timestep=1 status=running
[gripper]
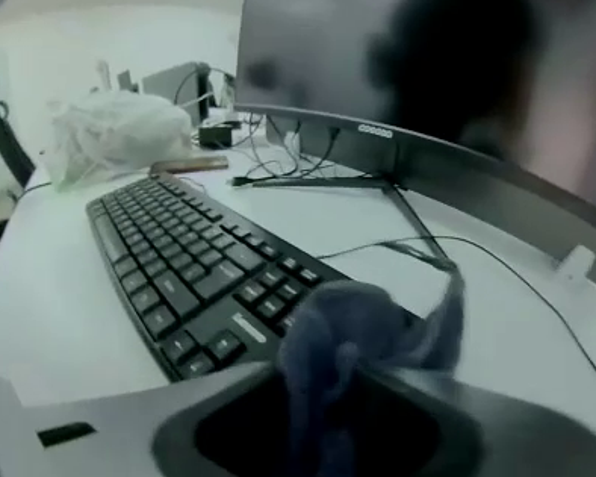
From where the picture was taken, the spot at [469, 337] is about 13.9 cm away.
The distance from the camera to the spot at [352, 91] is 25.1 cm.
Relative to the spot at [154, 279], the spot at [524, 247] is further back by 7.7 cm.
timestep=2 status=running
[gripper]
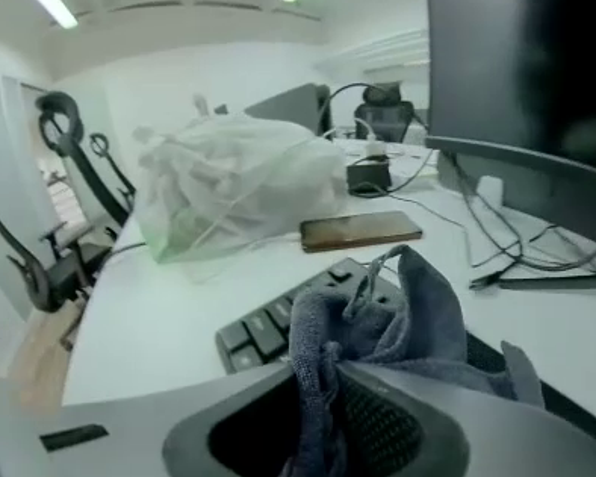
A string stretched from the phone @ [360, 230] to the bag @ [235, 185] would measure 16.5 cm.
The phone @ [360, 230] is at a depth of 28.1 cm.
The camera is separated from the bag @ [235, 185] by 27.4 cm.
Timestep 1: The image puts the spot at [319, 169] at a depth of 42.8 cm.
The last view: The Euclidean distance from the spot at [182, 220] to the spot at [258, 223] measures 9.9 cm.
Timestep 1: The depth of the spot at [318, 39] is 25.3 cm.
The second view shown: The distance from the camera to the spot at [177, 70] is 310.5 cm.
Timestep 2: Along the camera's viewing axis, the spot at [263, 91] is 363.5 cm out.
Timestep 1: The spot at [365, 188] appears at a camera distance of 35.1 cm.
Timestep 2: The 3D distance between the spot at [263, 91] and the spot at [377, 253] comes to 431.5 cm.
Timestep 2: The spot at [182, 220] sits 28.5 cm from the camera.
